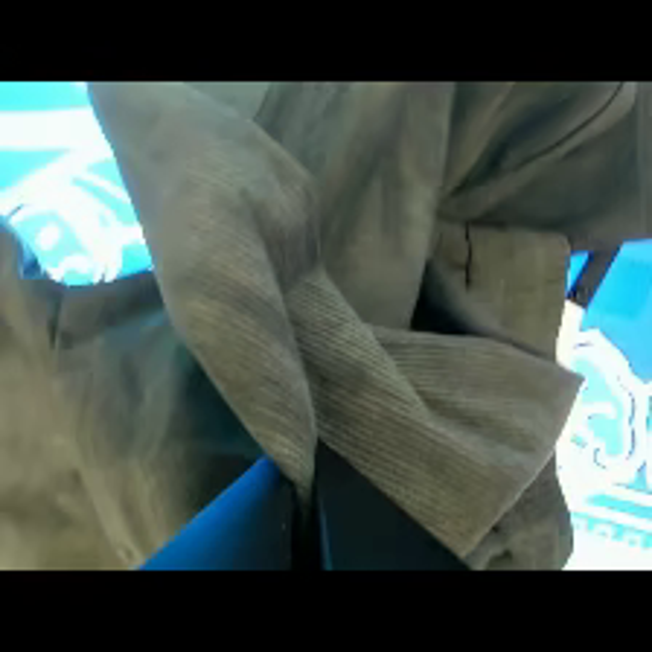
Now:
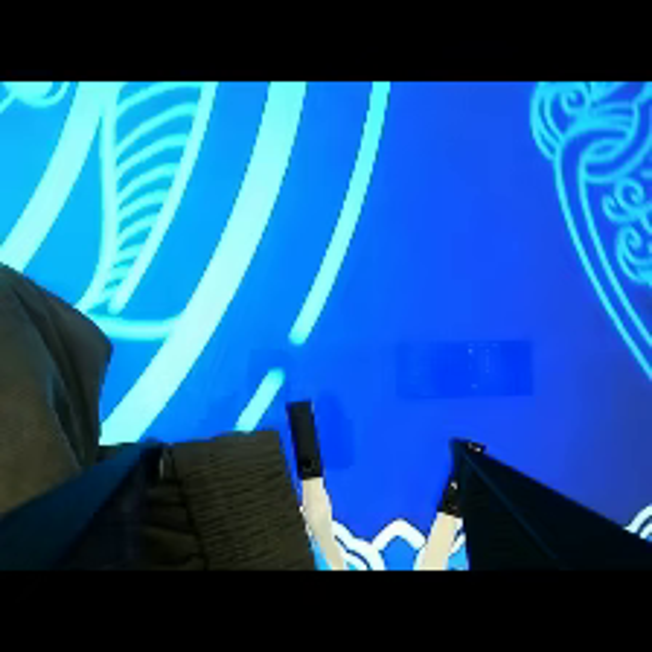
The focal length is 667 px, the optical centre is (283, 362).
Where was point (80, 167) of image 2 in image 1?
out of view
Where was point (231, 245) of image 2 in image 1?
out of view
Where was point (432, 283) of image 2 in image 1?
out of view
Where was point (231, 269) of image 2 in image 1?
out of view
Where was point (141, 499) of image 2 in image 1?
on the gripper
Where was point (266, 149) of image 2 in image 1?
out of view
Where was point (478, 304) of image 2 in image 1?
out of view
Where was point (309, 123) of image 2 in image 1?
out of view
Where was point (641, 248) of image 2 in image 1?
out of view
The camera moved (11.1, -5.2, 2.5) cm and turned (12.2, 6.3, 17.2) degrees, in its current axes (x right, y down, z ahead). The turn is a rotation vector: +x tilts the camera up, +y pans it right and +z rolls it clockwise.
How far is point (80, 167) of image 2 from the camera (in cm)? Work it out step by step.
In image 1: out of view, so can't triangulate
Depth by eye ≈ 35.9 cm
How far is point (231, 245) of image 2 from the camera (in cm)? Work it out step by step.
In image 1: out of view, so can't triangulate
Depth by eye ≈ 36.4 cm
